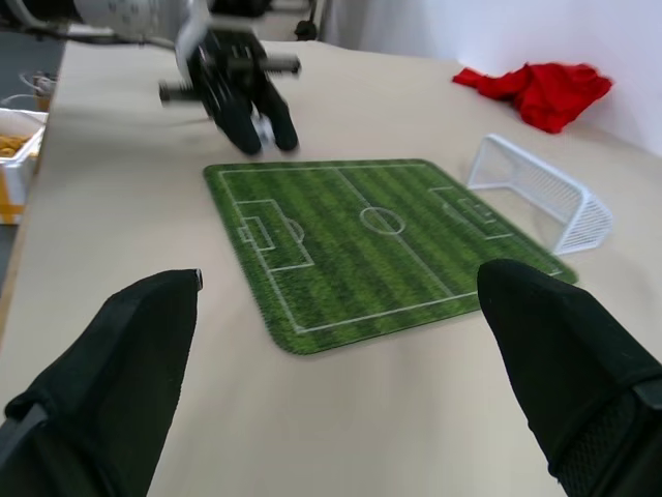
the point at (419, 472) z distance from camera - 15.9 cm
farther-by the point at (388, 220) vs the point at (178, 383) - 22.4 cm
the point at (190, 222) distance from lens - 26.7 cm
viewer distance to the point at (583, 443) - 6.5 cm
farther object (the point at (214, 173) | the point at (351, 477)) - the point at (214, 173)
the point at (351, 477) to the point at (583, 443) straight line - 10.8 cm
